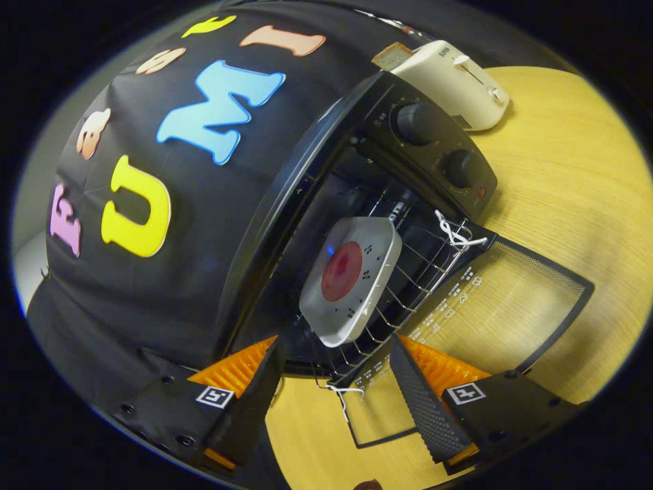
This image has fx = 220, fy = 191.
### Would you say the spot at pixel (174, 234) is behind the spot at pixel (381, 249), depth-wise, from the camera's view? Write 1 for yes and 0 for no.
1

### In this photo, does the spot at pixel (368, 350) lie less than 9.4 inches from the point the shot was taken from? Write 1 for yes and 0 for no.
1

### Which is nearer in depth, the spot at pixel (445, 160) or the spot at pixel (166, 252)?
the spot at pixel (445, 160)

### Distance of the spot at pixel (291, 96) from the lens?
19.7 inches

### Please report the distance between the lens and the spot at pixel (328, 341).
6.9 inches

